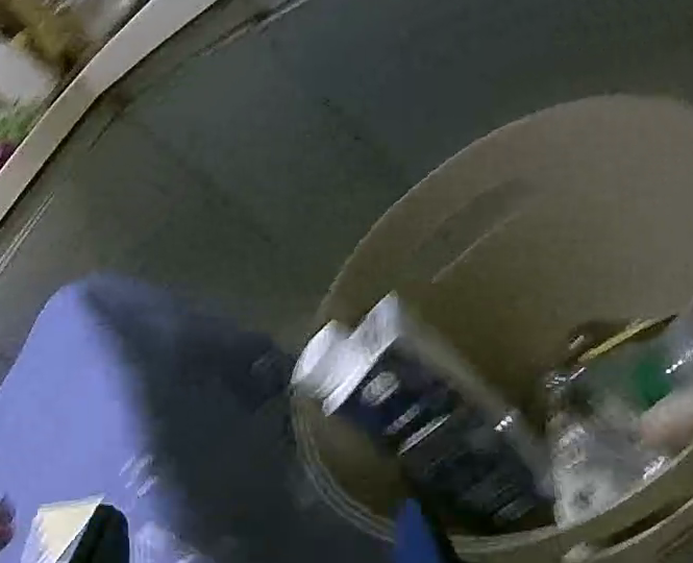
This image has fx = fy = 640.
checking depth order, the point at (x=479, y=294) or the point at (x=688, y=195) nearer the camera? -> point at (x=688, y=195)
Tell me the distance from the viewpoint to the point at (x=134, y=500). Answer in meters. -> 0.238
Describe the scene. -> A round, brownish bin or tub holds a dark container with a white top and some clear, shiny items. A blue-purple object is at the lower left, and a dark grey surface lies behind. The picture is somewhat blurry.
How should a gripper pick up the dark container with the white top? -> Grip it gently around its upper body just below the white top, then lift it clear of the bin's rim.
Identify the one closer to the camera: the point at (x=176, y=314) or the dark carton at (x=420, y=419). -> dark carton at (x=420, y=419)
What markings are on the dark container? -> It has blurry, pale whitish marks on its dark surface.
